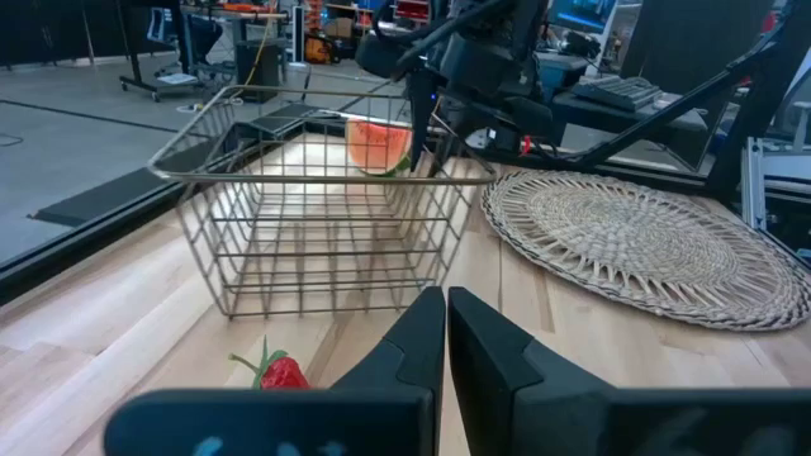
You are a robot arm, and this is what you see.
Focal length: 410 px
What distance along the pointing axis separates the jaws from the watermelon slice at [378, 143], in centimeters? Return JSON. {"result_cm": 39.3}
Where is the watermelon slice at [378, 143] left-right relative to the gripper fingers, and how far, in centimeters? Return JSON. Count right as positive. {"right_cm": -4.8}
